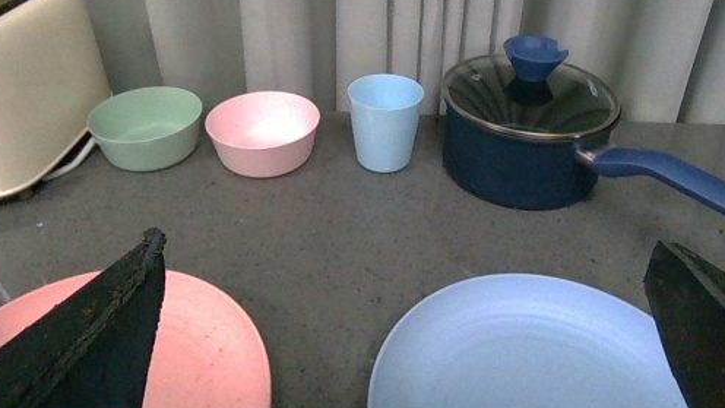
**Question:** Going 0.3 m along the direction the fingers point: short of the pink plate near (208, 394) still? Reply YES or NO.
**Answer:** NO.

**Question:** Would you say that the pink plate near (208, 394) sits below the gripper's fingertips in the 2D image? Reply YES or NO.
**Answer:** YES.

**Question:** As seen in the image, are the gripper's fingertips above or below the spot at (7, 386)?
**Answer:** Above.

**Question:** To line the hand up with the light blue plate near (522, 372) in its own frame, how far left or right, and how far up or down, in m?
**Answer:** Right: 0.105 m; down: 0.265 m.

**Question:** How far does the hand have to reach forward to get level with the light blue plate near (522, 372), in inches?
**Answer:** 7.0 in.

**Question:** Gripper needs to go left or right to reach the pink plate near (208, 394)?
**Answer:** Left.

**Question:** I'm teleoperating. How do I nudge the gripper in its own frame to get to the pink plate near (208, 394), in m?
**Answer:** Left: 0.099 m; down: 0.256 m; forward: 0.154 m.

